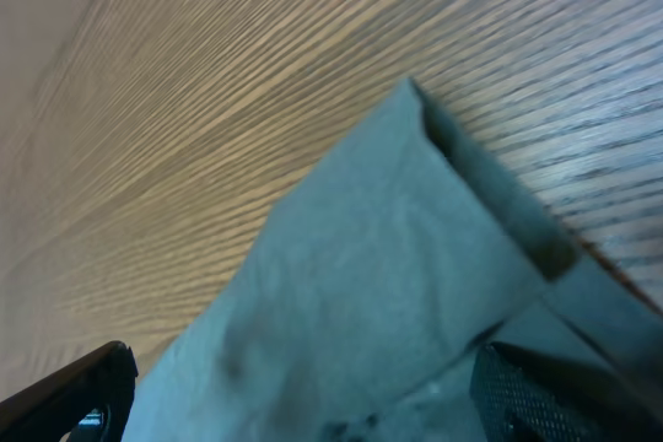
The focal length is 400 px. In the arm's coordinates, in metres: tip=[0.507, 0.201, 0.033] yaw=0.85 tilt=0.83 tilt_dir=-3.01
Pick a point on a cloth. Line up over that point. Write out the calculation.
Cloth: pixel (411, 263)
Where the gripper would land: (369, 342)
Error right in the image ≈ 0.014 m
Error up in the image ≈ 0.024 m
Image right, in the arm's axes = (cos(yaw), sin(yaw)) = (cos(0.85), sin(0.85)) = (0.660, 0.751)
Image up, in the arm's axes = (-sin(yaw), cos(yaw)) = (-0.751, 0.660)
Move = error right × image right + error up × image up = 0.014 × (0.660, 0.751) + 0.024 × (-0.751, 0.660) = (-0.009, 0.026) m
Goal = tip + move = (0.507, 0.201) + (-0.009, 0.026) = (0.498, 0.227) m
Distance to move = √((-0.009)² + 0.026²) = 0.028 m
Lined up to begin with (within 0.02 m)? 0.028 ≥ 0.02, so no
